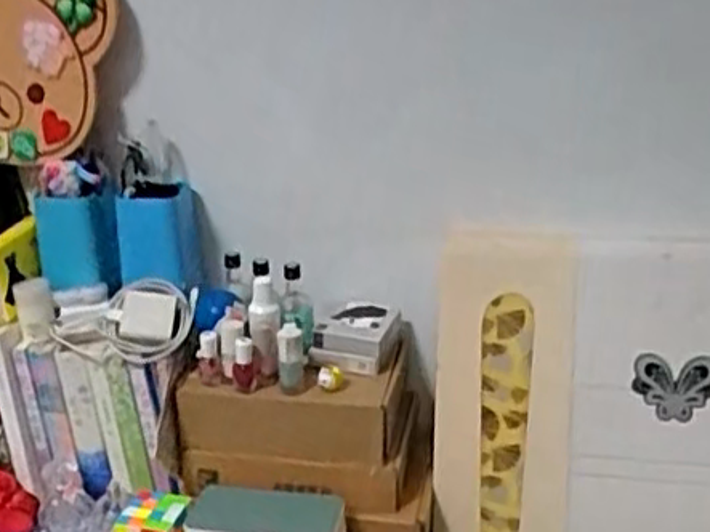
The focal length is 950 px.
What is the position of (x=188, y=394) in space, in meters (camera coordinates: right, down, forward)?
(-0.174, 0.135, 0.986)

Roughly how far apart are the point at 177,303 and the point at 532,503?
1.474ft

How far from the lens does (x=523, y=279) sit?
983 millimetres

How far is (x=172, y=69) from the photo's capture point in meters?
0.987

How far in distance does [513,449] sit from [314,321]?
248 mm

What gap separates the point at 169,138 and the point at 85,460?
35.7 centimetres

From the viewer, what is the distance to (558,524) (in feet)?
3.449

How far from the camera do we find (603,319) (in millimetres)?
988

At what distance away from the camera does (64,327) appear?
0.983 meters

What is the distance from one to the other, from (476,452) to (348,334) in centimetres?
18.2

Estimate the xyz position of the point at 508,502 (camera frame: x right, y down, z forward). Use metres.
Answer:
(0.160, 0.246, 0.993)

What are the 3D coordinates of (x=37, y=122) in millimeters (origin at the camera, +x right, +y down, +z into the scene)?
(-341, -154, 1011)

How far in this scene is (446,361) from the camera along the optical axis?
106.0cm

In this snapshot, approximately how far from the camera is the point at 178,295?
3.279 feet

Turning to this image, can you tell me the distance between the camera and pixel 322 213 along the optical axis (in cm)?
97.6

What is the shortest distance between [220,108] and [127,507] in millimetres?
420

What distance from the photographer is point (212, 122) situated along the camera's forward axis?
38.90 inches

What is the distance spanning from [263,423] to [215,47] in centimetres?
37.6
